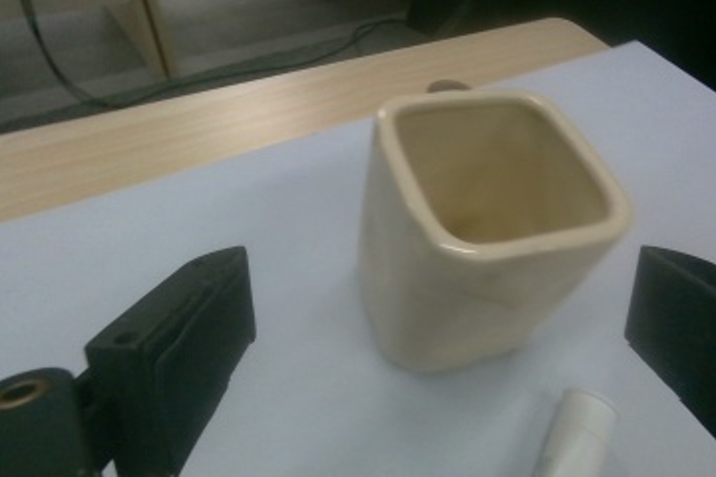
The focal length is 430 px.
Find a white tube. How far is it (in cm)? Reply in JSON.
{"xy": [573, 456], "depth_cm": 18.1}
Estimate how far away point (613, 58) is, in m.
0.437
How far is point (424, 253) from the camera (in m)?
0.136
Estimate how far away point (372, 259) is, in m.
0.190
